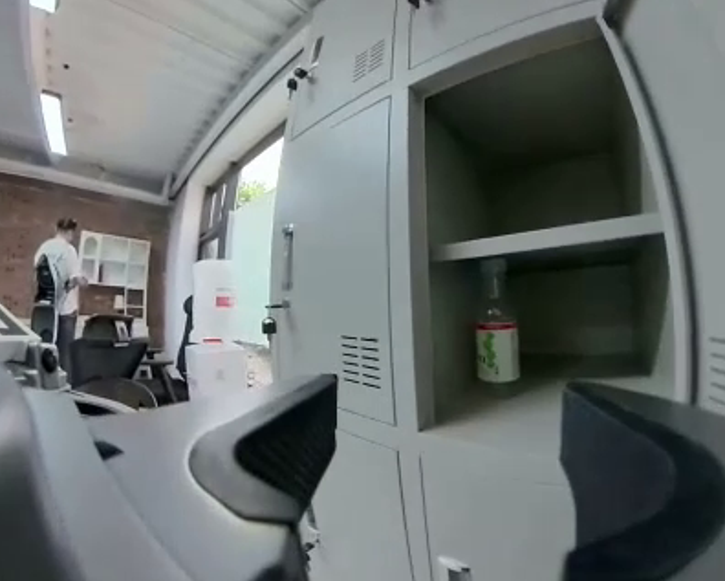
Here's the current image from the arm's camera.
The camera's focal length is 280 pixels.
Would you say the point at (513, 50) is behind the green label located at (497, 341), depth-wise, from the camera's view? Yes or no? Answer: No
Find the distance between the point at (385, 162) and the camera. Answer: 32.2 centimetres
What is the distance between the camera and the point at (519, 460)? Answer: 20.8 centimetres
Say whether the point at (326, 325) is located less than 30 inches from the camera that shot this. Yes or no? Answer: Yes
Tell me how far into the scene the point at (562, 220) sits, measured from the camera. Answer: 47.4 centimetres
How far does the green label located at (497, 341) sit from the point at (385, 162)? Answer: 28.0 centimetres
